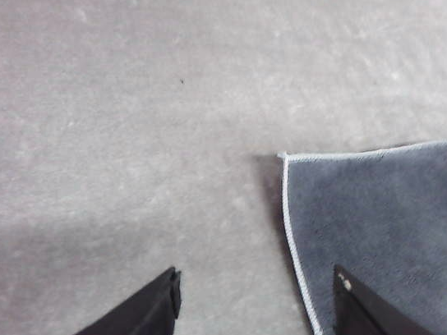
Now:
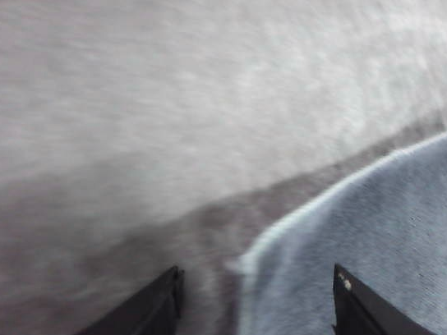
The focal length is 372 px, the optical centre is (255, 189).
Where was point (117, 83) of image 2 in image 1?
[238, 106]
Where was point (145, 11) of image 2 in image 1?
[249, 82]
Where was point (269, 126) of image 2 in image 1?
[304, 130]
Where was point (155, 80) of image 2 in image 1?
[252, 106]
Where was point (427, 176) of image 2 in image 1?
[412, 173]
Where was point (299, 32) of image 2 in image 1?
[322, 93]
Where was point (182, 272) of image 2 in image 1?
on the gripper
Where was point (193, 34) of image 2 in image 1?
[269, 91]
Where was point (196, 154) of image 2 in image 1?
[268, 135]
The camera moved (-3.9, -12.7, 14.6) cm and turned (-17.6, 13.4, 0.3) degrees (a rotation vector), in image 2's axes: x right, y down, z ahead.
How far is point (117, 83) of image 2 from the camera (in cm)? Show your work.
In image 1: (238, 106)
Lens distortion: small
Without the rotation = (238, 106) rotated by (17.6, -13.4, -0.3) degrees = (138, -34)
Disparity in y = -34 - 83 = -117 px
Pixels from centre = -34 - 189 = -223 px
Depth = (focal length * move down - pixels from centre * move ahead) / disparity = (372 * (-12.7) - (-223) * 14.6) / (-117) = (-4724.4 - (-3255.8)) / (-117) = -1468.6 / (-117) = 12.6 cm
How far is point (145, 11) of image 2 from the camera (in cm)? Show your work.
In image 1: (249, 82)
Lens distortion: small
Without the rotation = (249, 82) rotated by (17.6, -13.4, -0.3) degrees = (150, -66)
Disparity in y = -66 - 11 = -77 px
Pixels from centre = -66 - 189 = -255 px
Depth = (focal length * move down - pixels from centre * move ahead) / disparity = (372 * (-12.7) - (-255) * 14.6) / (-77) = (-4724.4 - (-3723)) / (-77) = -1001.4 / (-77) = 13.0 cm
